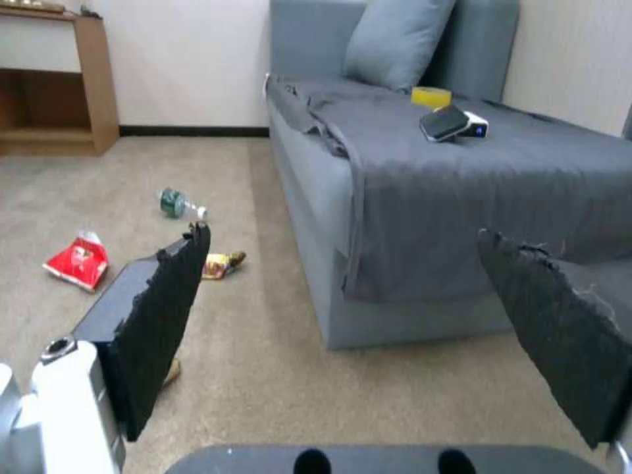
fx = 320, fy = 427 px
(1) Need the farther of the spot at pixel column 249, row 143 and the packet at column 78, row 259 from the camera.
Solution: spot at pixel column 249, row 143
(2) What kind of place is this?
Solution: A room with a sofa
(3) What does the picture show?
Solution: A gripper's view of a room with a grey sofa and some litter on the beige floor.
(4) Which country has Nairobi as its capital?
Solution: Kenya
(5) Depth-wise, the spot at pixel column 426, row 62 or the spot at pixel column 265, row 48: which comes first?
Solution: spot at pixel column 426, row 62
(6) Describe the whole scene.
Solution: A grey sofa with a cushion stands against the wall, with a roll of yellow tape and a dark object lying on its seat. On the floor to the left are a plastic bottle and some wrappers, and a wooden piece of furniture stands further back. The dark jaws of a gripper show at the sides of the view.
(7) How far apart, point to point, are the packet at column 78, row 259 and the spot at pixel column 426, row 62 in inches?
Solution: 46.3
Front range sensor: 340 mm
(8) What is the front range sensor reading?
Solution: 340 mm
